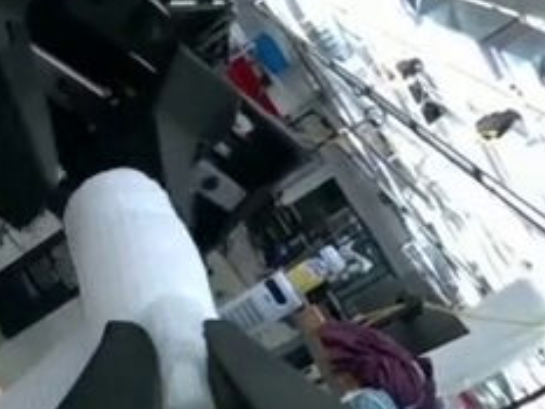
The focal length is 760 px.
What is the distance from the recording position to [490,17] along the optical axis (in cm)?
514.1

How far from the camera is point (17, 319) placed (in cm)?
250.1

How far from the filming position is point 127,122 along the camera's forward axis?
19.8 centimetres

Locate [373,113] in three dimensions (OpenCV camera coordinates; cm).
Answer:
(64.0, -61.6, 546.3)

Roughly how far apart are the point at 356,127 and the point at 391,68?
0.443 metres

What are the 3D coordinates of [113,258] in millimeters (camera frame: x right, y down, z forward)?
(-26, 9, 120)

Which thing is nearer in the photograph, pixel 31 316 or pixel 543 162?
pixel 31 316

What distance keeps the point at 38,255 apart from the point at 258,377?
253.7 centimetres

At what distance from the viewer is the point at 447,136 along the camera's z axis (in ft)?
17.389

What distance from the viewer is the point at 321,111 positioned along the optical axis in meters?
5.465

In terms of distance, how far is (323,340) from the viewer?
6.260ft

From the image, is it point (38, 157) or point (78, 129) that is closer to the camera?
point (38, 157)

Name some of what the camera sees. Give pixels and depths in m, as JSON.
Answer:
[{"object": "roll", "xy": [129, 260], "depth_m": 0.119}]

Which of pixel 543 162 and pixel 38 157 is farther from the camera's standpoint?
pixel 543 162

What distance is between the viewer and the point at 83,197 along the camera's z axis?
138 millimetres

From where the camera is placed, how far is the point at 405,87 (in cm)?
543.9

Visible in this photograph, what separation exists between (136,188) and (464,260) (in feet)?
17.107

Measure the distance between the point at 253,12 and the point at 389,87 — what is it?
1.046 metres
